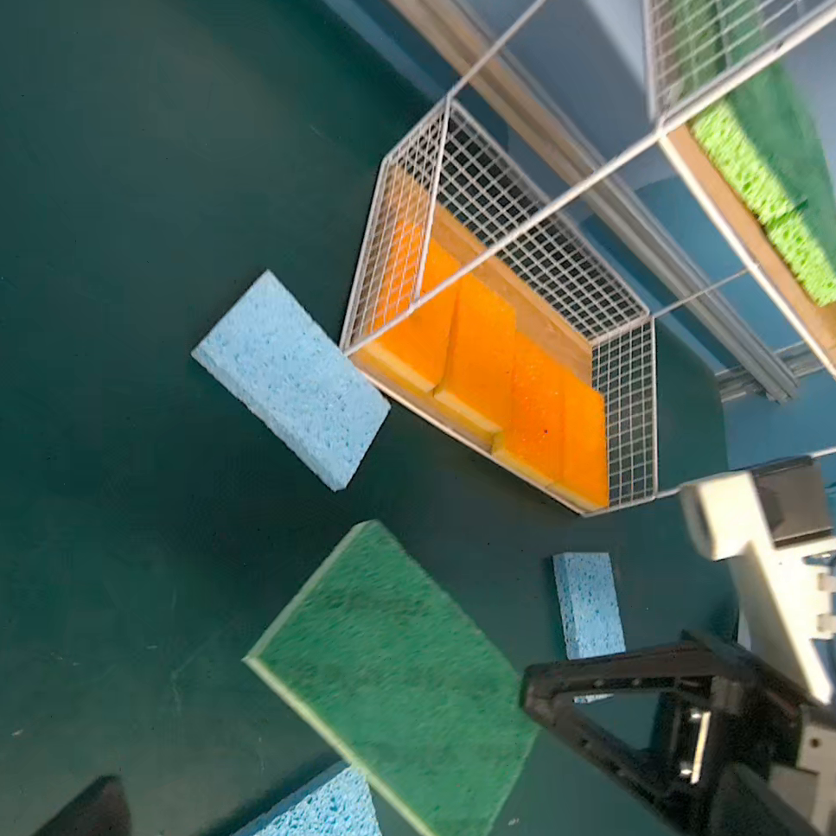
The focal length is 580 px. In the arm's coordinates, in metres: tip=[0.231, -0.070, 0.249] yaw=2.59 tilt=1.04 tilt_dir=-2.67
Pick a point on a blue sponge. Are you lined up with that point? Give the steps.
Blue sponge: pixel (270, 352)
Going straight down, the gripper lands at: (78, 711)
Error right in the picture: about 0.063 m
Error up in the picture: about 0.181 m
Picture right, in the arm's axes = (cos(yaw), sin(yaw)) = (cos(2.59), sin(2.59)) = (-0.852, 0.524)
Picture up, in the arm's axes = (-sin(yaw), cos(yaw)) = (-0.524, -0.852)
Move = error right * picture right + error up * picture up = 0.063 * (-0.852, 0.524) + 0.181 * (-0.524, -0.852) = (-0.149, -0.121) m
New position = tip + move = (0.231, -0.070) + (-0.149, -0.121) = (0.082, -0.191) m
Distance to move = sqrt((-0.149)^2 + (-0.121)^2) = 0.192 m
Lined up (within 0.02 m)? 0.192 >= 0.02, so no
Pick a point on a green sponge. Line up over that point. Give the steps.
Green sponge: pixel (373, 654)
Going straight down, the gripper lands at: (78, 711)
Error right in the picture: about 0.081 m
Error up in the picture: about 0.021 m
Picture right, in the arm's axes = (cos(yaw), sin(yaw)) = (cos(2.59), sin(2.59)) = (-0.852, 0.524)
Picture up, in the arm's axes = (-sin(yaw), cos(yaw)) = (-0.524, -0.852)
Move = error right * picture right + error up * picture up = 0.081 * (-0.852, 0.524) + 0.021 * (-0.524, -0.852) = (-0.080, 0.025) m
New position = tip + move = (0.231, -0.070) + (-0.080, 0.025) = (0.151, -0.045) m
Distance to move = sqrt((-0.080)^2 + 0.025^2) = 0.084 m
Already lined up (within 0.02 m)? 0.084 >= 0.02, so no
